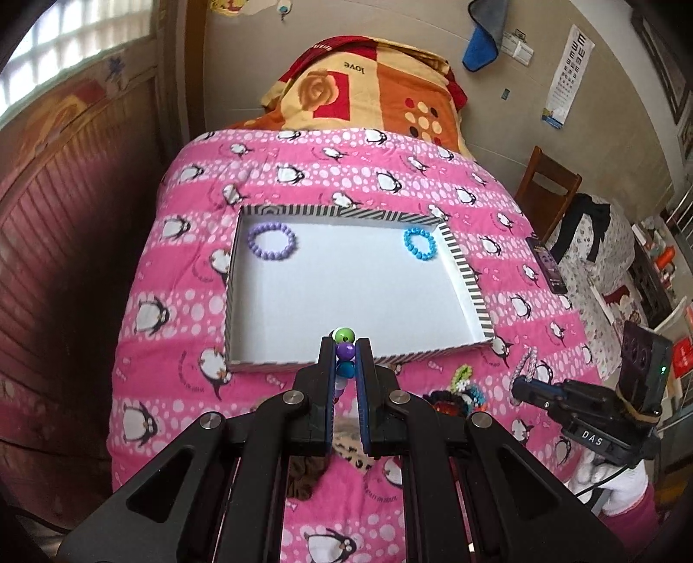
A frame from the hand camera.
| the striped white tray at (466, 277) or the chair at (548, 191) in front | the striped white tray |
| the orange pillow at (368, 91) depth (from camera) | 21 inches |
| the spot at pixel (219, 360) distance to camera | 10 inches |
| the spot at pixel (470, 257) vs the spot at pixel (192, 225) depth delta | 4 inches |
